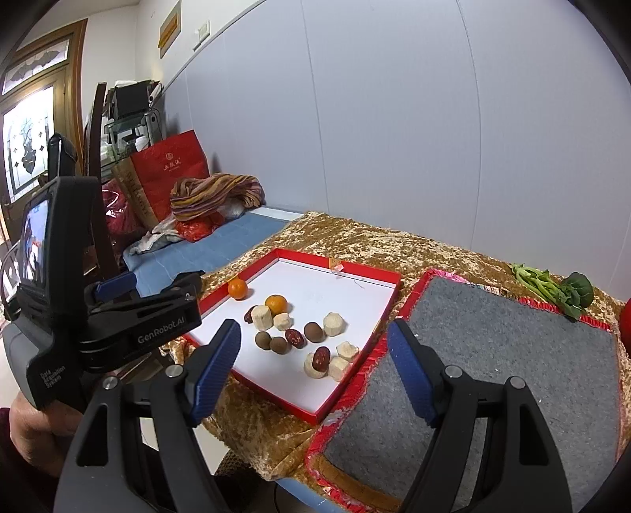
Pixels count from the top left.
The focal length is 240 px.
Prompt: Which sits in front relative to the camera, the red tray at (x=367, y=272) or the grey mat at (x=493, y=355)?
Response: the grey mat

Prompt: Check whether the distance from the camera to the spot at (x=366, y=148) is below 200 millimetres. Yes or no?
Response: no

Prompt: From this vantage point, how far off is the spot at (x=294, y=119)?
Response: 60.0 centimetres

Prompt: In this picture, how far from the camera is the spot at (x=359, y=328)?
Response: 32.4 centimetres

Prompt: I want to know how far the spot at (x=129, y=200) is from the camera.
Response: 68.2 centimetres

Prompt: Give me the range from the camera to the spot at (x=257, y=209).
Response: 83.0 centimetres

